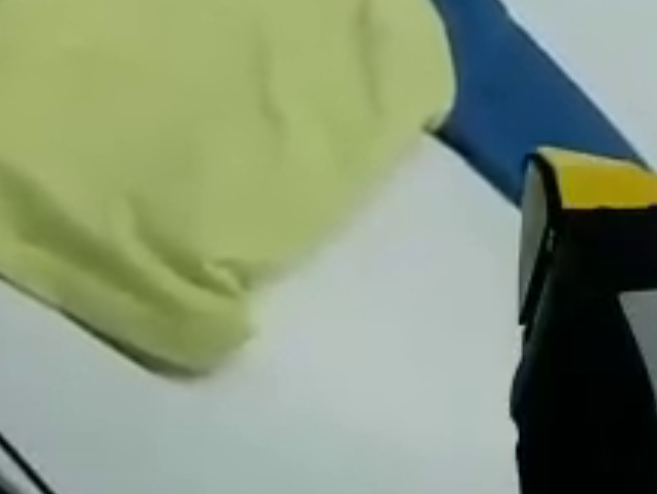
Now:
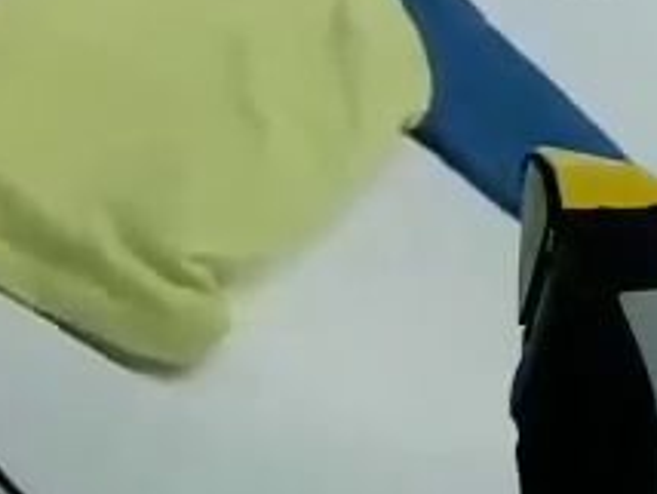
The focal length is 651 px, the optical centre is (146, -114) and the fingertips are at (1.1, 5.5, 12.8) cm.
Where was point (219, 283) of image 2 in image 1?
[242, 287]
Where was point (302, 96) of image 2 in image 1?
[324, 92]
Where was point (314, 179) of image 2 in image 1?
[333, 178]
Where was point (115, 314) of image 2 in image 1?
[137, 316]
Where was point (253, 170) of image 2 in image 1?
[272, 168]
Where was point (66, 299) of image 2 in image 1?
[88, 300]
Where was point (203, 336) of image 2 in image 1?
[223, 340]
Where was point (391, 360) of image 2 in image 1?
[405, 362]
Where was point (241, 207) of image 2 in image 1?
[261, 207]
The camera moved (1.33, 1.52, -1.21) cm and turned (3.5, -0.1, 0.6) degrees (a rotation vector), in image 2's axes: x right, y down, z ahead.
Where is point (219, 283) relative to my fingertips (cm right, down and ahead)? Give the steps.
Same point in image 1: (242, 287)
Lens distortion: large, but it mostly cancels out here
With the camera's turn undone = (242, 287) rotated by (-3.5, 0.1, -0.6) degrees = (252, 343)
Disparity in y = 343 - 283 = 60 px
Pixels from centre = 343 - (-114) = 457 px
Depth = (focal length * move down - pixels from centre * move ahead) / disparity = (651 * 1.52 - 457 * (-1.21)) / 60 = (989.52 - (-552.97)) / 60 = 1542.49 / 60 = 25.7 cm
Right of the camera ~ 3.4 cm
Down from the camera ~ 18.2 cm
From the fingertips = (right, down, depth) - fingertips = (3.4, 18.2, 25.7) - (1.1, 5.5, 12.8) = (2.3, 12.7, 12.9) cm
Would the fingertips close on that exact spot? no
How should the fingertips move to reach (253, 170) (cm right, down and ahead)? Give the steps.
Same point in image 1: (272, 168)
Lens distortion: large, but it mostly cancels out here
With the camera's turn undone = (272, 168) rotated by (-3.5, 0.1, -0.6) degrees = (280, 215)
Disparity in y = 215 - 170 = 45 px
Pixels from centre = 215 - (-114) = 329 px
Depth = (focal length * move down - pixels from centre * move ahead) / disparity = (651 * 1.52 - 329 * (-1.21)) / 45 = (989.52 - (-398.09)) / 45 = 1387.61 / 45 = 30.8 cm
Right of the camera ~ 5.5 cm
Down from the camera ~ 14.6 cm
From the fingertips = (right, down, depth) - fingertips = (5.5, 14.6, 30.8) - (1.1, 5.5, 12.8) = (4.4, 9.1, 18.0) cm
Would the fingertips close on that exact spot? no
